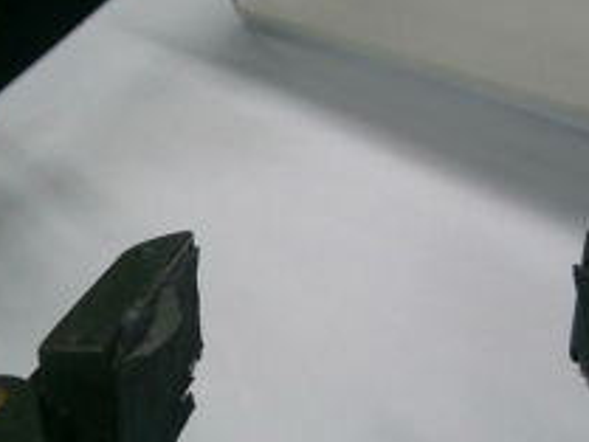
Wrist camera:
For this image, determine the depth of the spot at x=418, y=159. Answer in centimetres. Approximately 29.6 centimetres
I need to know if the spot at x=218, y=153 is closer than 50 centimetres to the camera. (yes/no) Yes
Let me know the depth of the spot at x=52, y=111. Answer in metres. Approximately 0.489 metres
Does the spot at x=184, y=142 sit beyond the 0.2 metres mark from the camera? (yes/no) Yes
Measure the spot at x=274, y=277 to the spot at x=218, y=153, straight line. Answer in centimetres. Approximately 10.8 centimetres
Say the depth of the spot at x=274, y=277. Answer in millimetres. Approximately 291 millimetres
